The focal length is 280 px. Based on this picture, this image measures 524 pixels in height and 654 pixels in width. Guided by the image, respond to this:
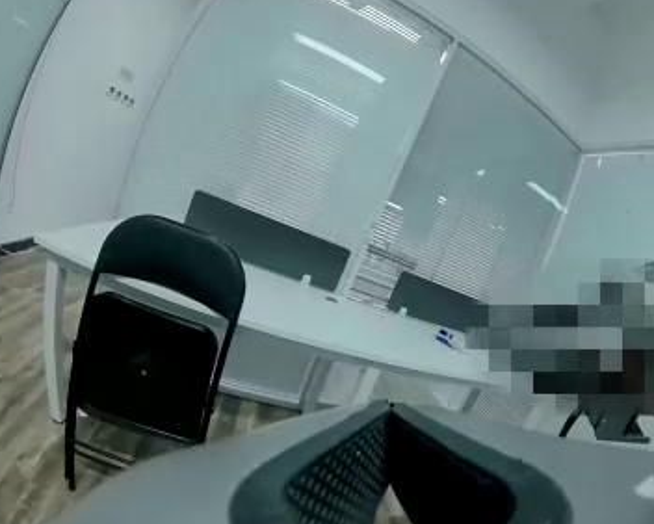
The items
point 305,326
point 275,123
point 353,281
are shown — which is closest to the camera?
point 305,326

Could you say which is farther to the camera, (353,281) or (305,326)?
(353,281)

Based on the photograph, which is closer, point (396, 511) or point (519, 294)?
point (396, 511)

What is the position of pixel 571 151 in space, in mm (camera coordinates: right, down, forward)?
(1729, -840, 1483)

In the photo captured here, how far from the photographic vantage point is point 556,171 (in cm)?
150.0

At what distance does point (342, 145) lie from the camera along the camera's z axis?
132.5 cm

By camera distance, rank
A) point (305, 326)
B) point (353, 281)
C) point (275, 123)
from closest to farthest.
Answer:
point (305, 326) → point (275, 123) → point (353, 281)

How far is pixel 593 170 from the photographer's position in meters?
1.332

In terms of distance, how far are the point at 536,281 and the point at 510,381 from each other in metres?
0.924

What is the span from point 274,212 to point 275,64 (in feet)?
2.374

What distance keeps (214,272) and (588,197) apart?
7.059 ft

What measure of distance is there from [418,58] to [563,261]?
155.1cm

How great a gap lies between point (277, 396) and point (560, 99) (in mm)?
2725

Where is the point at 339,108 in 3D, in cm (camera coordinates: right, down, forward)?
(3.8, -75.2, 128.9)

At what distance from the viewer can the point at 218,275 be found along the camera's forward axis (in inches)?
31.44

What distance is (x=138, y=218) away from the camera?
0.758 metres

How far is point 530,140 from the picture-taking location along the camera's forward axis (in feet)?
4.702

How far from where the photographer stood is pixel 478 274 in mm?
1557

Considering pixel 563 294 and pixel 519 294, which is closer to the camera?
pixel 563 294

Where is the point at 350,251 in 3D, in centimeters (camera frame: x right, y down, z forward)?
(11.5, -5.2, 141.8)

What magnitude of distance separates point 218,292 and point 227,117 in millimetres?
885

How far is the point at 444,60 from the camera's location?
1.287 meters

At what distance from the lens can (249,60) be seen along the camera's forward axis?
3.924 ft
